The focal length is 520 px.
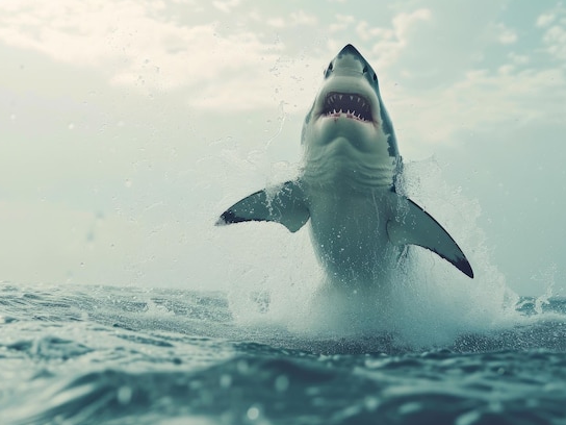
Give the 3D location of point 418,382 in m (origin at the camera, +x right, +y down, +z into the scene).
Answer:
(1.14, 1.42, 4.33)

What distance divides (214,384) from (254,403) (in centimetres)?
58

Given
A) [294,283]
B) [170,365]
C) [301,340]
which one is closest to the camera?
[170,365]

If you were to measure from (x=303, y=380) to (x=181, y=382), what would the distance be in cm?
102

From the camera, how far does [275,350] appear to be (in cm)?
633

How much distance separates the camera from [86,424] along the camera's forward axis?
3.61 metres

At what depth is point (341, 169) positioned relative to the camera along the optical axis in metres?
9.34

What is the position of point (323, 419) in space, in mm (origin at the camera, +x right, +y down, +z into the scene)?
(267, 1375, 3434)

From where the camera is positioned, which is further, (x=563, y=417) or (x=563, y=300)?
(x=563, y=300)

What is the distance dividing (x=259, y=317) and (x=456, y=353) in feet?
19.8

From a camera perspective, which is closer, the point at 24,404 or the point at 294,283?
the point at 24,404

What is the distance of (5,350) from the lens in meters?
5.98

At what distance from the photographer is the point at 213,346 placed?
6.41 meters

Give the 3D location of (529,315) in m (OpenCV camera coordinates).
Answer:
(7.75, 3.23, 16.29)

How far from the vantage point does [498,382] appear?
14.5 feet

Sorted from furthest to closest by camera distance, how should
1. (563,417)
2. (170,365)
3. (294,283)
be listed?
(294,283), (170,365), (563,417)

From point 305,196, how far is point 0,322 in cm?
574

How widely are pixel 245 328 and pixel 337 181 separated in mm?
3261

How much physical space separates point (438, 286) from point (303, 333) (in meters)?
5.30

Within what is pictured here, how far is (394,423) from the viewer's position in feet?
11.1

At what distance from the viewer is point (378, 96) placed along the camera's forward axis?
32.6 ft

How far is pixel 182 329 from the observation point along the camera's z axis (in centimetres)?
873

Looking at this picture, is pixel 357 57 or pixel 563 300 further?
pixel 563 300
